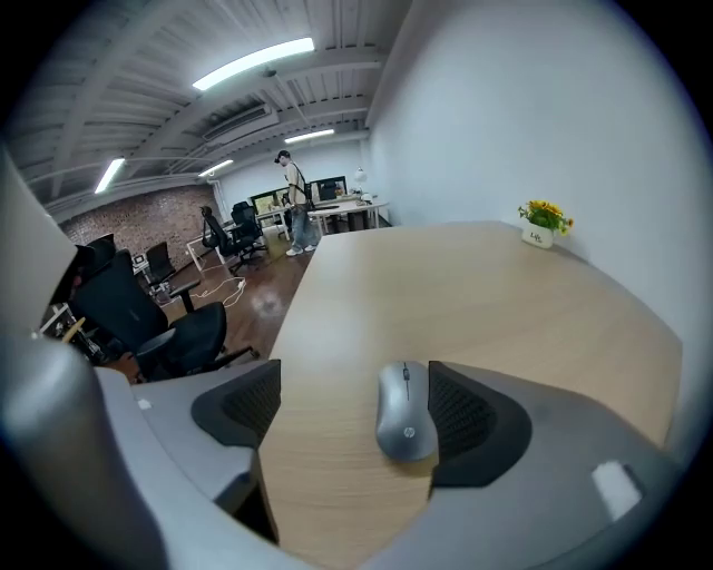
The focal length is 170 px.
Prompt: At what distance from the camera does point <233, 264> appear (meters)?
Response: about 3.110 meters

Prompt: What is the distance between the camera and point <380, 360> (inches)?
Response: about 8.6 inches

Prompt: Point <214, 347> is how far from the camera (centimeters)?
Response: about 67.0 centimeters

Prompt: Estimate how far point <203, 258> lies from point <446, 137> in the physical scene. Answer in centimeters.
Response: about 659.6 centimeters

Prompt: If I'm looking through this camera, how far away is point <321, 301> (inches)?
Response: about 13.9 inches

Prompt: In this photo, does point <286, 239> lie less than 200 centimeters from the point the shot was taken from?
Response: no

